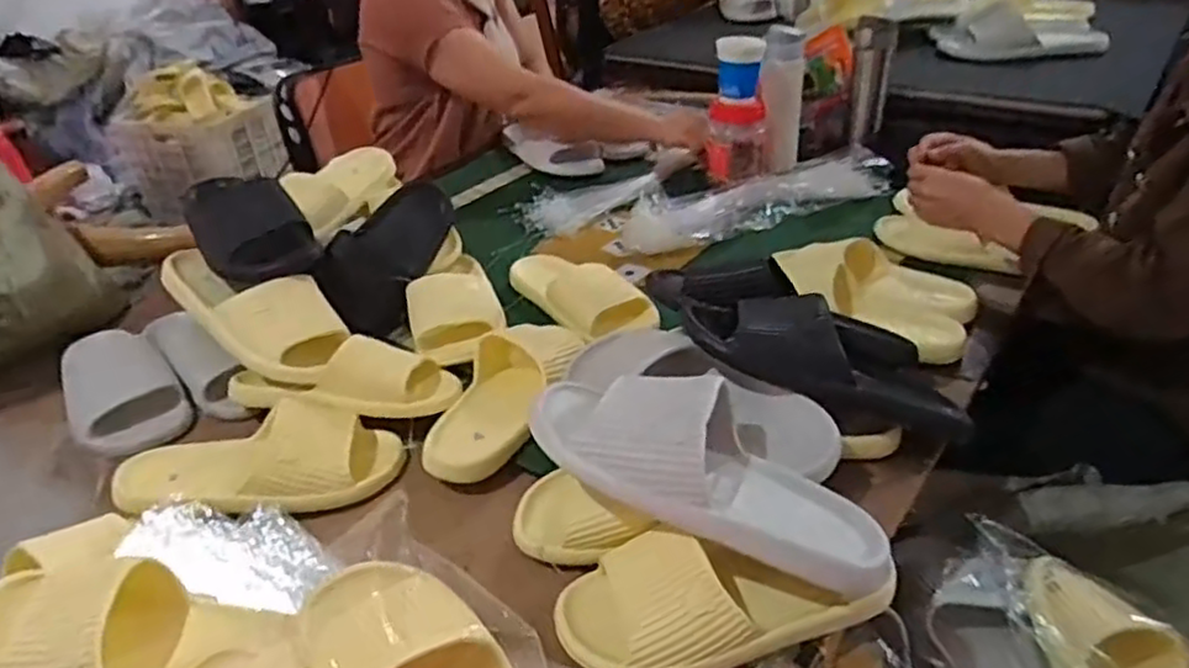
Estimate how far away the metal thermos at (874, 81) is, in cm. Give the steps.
Edge pixels: (874, 16), (866, 143)
Physical size across the line of sight ≈ 21.2 cm
Size in the image = √((874 − 866)² + (143 − 16)²) = 127 px
Focal length ≈ 770 px
Distance = focal length × physical size ÷ size in the image = 770 × 21.2 ÷ 127 = 128.5 cm
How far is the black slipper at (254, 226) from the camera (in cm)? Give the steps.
Edge pixels: (220, 177), (276, 278)
Physical size across the line of sight ≈ 13.4 cm
Size in the image = √((276 − 220)² + (278 − 177)²) = 115 px
Distance = focal length × physical size ÷ size in the image = 770 × 13.4 ÷ 115 = 89.7 cm
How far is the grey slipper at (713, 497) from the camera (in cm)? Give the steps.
Edge pixels: (539, 395), (891, 560)
Physical size across the line of sight ≈ 29.5 cm
Size in the image = √((891 − 539)² + (560 − 395)²) = 389 px
Distance = focal length × physical size ÷ size in the image = 770 × 29.5 ÷ 389 = 58.4 cm
